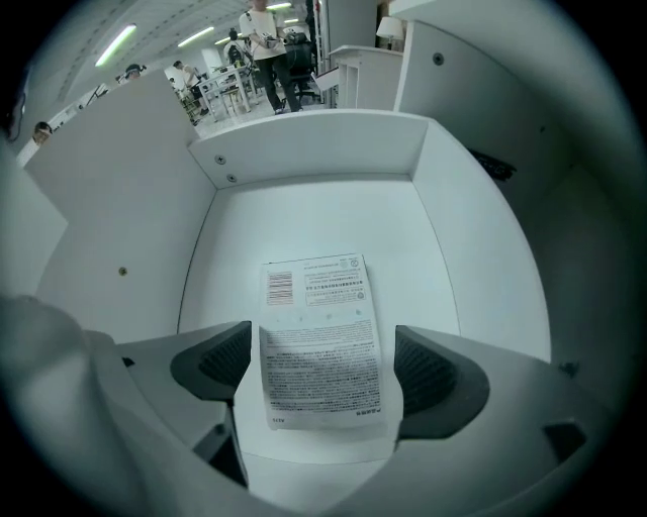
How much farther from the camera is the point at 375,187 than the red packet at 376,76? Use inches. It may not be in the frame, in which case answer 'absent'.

absent

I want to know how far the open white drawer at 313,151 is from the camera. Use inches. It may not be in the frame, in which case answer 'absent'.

6.1

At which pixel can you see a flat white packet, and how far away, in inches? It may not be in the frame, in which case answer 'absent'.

317,298, 3.5in

